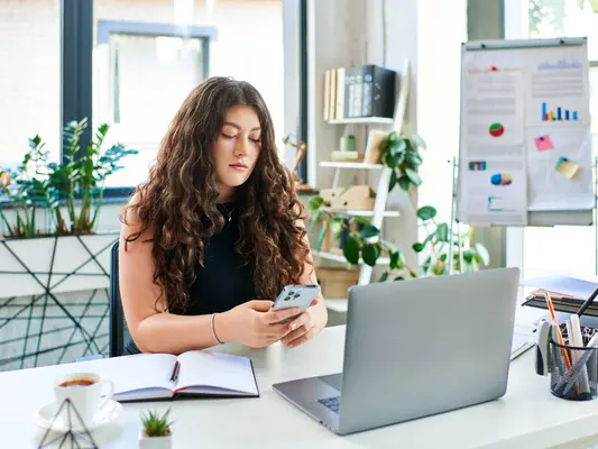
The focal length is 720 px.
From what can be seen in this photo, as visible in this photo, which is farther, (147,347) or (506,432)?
(147,347)

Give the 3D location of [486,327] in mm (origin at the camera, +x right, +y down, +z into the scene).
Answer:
(316, 173, 1220)

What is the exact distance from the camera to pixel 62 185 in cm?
313

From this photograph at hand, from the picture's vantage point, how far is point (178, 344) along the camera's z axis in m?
1.59

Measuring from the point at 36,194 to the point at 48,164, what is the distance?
14cm

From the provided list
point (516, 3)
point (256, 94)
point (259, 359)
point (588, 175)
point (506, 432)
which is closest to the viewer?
point (506, 432)

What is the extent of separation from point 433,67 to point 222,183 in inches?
75.6

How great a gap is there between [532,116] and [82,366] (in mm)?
2039

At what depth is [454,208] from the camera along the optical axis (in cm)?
326

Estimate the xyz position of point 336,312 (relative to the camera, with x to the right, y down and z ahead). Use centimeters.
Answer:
(19, 46, 379)

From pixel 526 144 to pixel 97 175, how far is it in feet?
6.08

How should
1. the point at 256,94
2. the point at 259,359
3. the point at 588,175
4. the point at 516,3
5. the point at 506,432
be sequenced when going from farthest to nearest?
the point at 516,3
the point at 588,175
the point at 256,94
the point at 259,359
the point at 506,432

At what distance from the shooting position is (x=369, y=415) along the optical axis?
3.68 feet

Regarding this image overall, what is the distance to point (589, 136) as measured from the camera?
2.75 m

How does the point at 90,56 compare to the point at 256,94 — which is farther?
the point at 90,56

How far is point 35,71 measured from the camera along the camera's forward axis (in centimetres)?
348

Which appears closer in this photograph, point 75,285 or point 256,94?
point 256,94

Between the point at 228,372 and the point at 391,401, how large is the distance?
1.19 ft

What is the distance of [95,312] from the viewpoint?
3.45 meters

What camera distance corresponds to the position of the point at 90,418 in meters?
1.09

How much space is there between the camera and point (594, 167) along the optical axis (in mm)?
2881

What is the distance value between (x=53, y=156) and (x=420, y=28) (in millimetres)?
1883

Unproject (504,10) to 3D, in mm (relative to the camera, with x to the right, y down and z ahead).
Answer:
(963, -1003, 3395)
